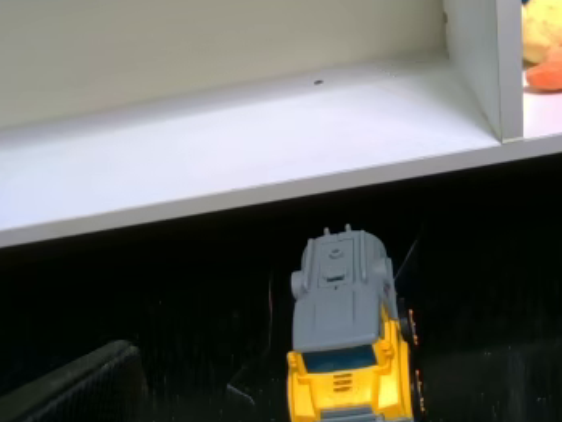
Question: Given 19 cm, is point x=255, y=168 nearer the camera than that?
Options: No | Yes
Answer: No

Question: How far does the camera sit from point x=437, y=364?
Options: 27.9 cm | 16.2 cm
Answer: 27.9 cm

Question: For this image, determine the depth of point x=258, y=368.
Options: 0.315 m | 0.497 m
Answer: 0.315 m

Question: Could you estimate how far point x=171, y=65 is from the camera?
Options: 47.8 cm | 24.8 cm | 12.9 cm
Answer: 47.8 cm

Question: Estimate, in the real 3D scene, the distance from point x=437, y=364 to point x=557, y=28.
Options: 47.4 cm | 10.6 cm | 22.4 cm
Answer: 22.4 cm

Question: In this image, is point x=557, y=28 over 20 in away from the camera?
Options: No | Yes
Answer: No

